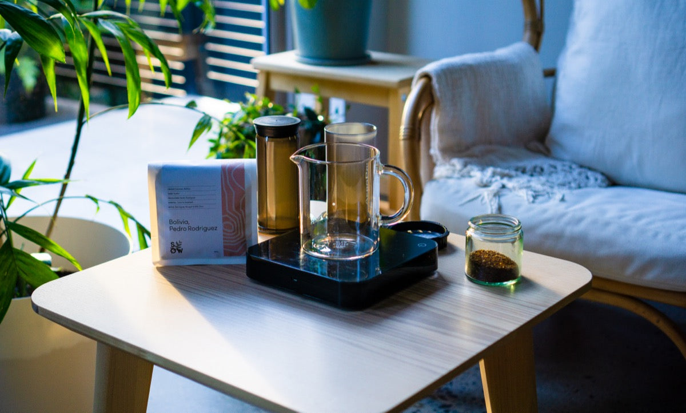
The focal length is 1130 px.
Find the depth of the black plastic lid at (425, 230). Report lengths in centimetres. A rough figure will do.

Roughly 136 centimetres

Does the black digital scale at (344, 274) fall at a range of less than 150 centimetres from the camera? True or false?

True

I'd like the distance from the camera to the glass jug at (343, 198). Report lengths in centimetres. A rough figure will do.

Roughly 122 centimetres

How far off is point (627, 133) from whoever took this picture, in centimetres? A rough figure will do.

Roughly 178 centimetres

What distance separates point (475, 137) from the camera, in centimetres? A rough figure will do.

Roughly 184 centimetres

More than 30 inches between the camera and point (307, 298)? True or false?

True

